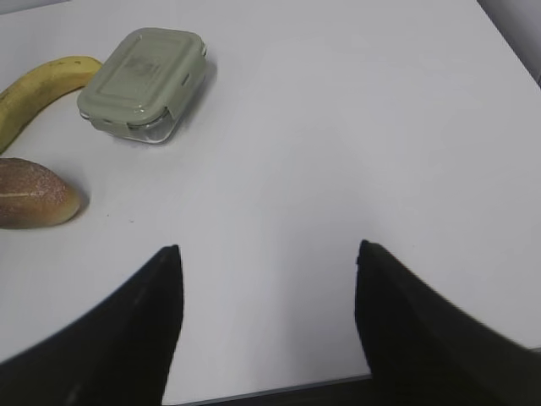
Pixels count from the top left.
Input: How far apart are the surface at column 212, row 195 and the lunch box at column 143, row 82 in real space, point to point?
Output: Roughly 13.9cm
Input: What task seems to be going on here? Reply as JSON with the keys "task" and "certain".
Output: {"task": "possibly picking up or packing food items on a table", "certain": false}
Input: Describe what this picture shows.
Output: A white tabletop holds a banana, a grey-green lidded container and a brown bread-like item near its left side, with two dark, blurry gripper fingers reaching in from the bottom.
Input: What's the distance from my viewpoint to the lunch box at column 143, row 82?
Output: Roughly 42.9cm
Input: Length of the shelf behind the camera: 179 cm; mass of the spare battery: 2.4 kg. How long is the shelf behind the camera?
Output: The shelf behind the camera is 179 cm long.
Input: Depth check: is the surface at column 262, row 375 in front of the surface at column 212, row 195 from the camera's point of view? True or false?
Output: True
